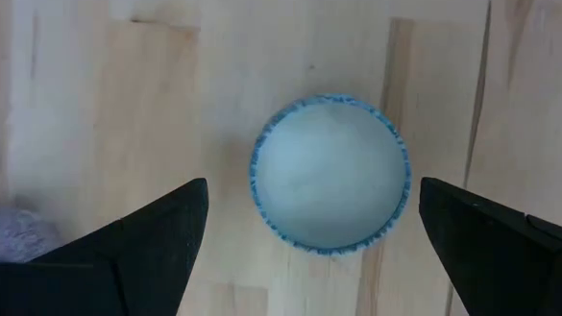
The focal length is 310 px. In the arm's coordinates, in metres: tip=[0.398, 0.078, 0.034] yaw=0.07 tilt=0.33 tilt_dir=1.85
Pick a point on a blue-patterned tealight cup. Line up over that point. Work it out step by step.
Blue-patterned tealight cup: at (329, 172)
Where the gripper would land: (321, 191)
Error right in the picture: about 0.004 m
Error up in the picture: about 0.008 m
Picture right, in the arm's axes = (cos(yaw), sin(yaw)) = (cos(0.07), sin(0.07)) = (0.998, 0.070)
Picture up, in the arm's axes = (-sin(yaw), cos(yaw)) = (-0.070, 0.998)
Move = error right * picture right + error up * picture up = 0.004 * (0.998, 0.070) + 0.008 * (-0.070, 0.998) = (0.003, 0.008) m
New position = tip + move = (0.398, 0.078) + (0.003, 0.008) = (0.401, 0.086) m
Length of the move = sqrt(0.003^2 + 0.008^2) = 0.009 m
Lined up before moving (within 0.02 m)? 0.009 < 0.02, so yes
